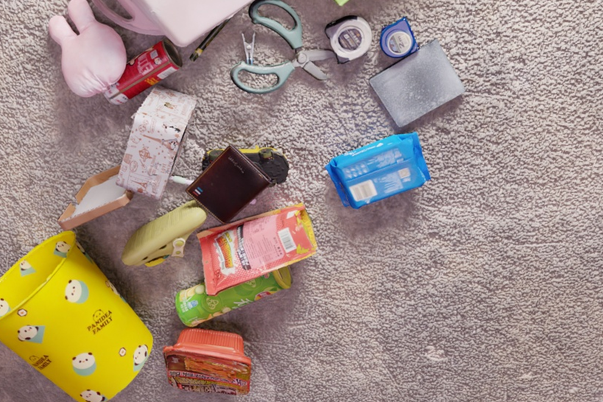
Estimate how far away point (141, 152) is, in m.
1.044
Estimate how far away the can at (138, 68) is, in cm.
110.4
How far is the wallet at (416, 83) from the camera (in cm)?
106.6
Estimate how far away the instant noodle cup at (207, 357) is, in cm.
128.2
